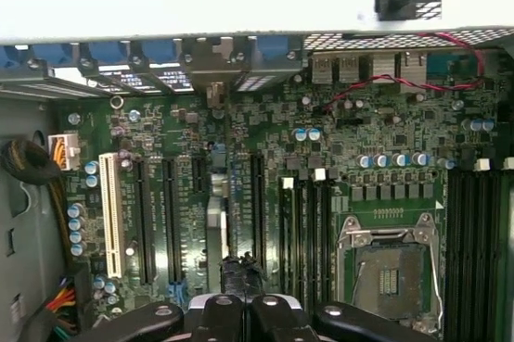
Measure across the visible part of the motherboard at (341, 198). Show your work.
Real size ≈ 30.9 cm
Endpoints: (69, 201), (496, 197)
Apparent size = √((496 - 69)² + (201 - 197)²) = 427 px
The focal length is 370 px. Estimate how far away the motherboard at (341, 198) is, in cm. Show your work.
Depth = focal length × real size / apparent size = 370 × 30.9 / 427 = 26.8 cm
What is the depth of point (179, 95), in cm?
25.3
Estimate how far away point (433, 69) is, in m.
0.250
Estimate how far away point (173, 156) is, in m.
0.257
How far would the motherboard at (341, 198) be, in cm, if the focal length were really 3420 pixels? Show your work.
Depth = focal length × real size / apparent size = 3420 × 30.9 / 427 = 247.5 cm
